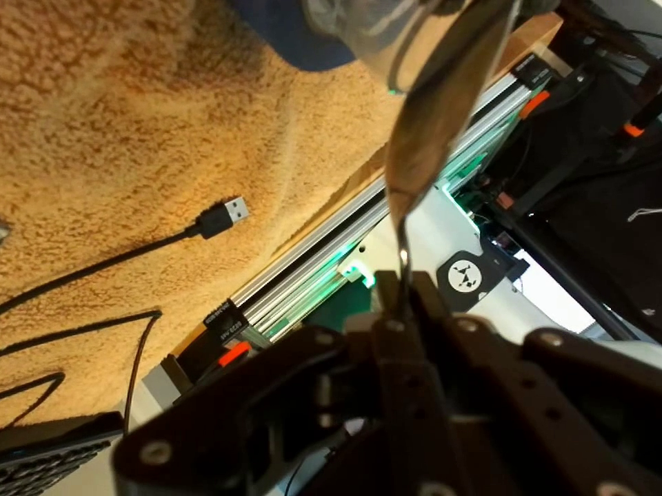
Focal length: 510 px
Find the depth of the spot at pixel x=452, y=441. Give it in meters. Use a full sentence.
Along the camera's viewing axis, the spot at pixel x=452, y=441 is 0.080 m out.
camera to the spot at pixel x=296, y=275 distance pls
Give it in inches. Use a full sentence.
From where the picture was taken, the spot at pixel x=296, y=275 is about 21.9 in away.
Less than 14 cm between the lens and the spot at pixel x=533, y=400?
Yes
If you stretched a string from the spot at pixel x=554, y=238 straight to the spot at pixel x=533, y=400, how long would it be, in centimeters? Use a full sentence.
The Euclidean distance from the spot at pixel x=554, y=238 to the spot at pixel x=533, y=400 measures 103.1 cm.
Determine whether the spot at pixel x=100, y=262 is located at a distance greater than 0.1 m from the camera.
Yes
